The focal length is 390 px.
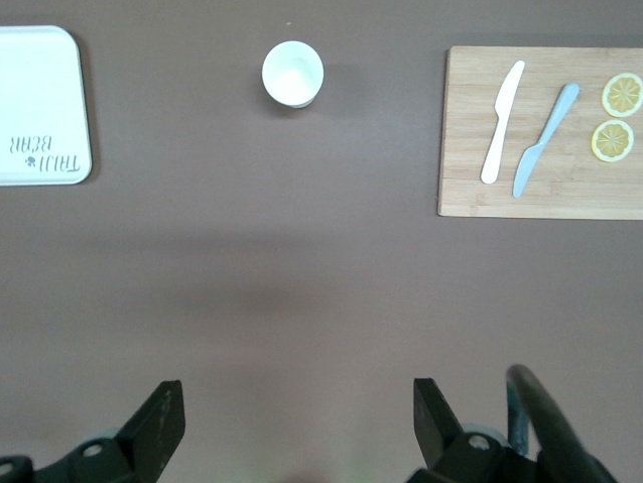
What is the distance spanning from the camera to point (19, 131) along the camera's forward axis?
58.2 cm

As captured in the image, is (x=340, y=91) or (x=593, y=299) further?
(x=593, y=299)

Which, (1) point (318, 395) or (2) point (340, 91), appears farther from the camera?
(1) point (318, 395)

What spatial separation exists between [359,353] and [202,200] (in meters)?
0.346

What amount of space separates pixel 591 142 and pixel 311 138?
0.405 meters

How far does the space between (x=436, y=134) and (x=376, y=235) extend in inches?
6.83

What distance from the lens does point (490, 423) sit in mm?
645

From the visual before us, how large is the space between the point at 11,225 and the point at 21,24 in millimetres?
295

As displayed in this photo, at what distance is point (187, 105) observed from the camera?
57.5 centimetres

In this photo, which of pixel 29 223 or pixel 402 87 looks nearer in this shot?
pixel 402 87

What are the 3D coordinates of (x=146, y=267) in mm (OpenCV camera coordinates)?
(-276, 41, 614)

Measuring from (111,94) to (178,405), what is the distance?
1.881 ft

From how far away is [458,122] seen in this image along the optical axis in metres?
0.557

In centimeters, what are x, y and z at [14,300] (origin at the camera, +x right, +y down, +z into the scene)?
(-49.7, 9.6, 62.8)

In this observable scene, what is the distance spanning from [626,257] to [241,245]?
596 millimetres

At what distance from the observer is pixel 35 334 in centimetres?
63.6

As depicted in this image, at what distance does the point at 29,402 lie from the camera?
65.6cm

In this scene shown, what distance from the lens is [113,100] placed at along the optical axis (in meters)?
0.575

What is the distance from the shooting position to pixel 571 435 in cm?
8.8

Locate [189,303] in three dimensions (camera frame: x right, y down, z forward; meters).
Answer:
(-0.210, 0.098, 0.622)

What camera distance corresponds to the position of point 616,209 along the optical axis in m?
0.572
